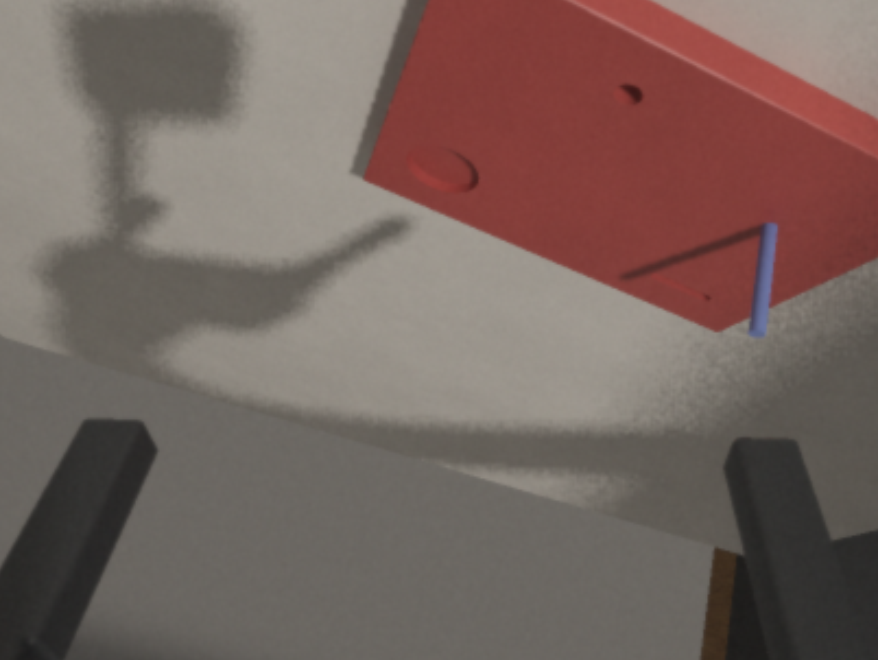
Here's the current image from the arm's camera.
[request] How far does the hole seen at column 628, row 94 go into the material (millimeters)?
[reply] 5
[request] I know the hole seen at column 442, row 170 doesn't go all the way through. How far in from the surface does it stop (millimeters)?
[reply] 4
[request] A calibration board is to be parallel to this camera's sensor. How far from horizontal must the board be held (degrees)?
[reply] 69
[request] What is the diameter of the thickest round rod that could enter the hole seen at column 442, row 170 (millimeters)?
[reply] 25
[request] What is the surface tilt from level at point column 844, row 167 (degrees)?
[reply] 0
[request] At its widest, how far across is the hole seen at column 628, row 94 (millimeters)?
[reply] 8
